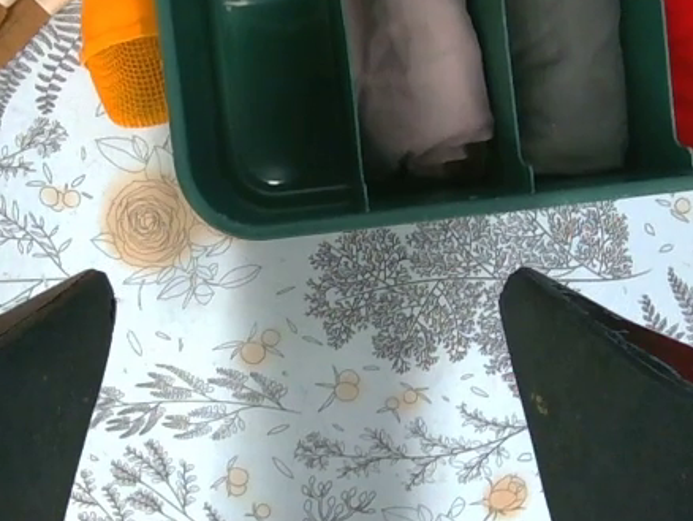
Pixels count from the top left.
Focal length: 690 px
Judged from the camera's view, is the sentence 'the orange cylinder located at (128, 60) is not on the gripper's right' true or false? -> true
If the wrist camera were remounted upside down, on which side of the orange cylinder located at (128, 60) would the gripper show up in its photos, right or left? -> left
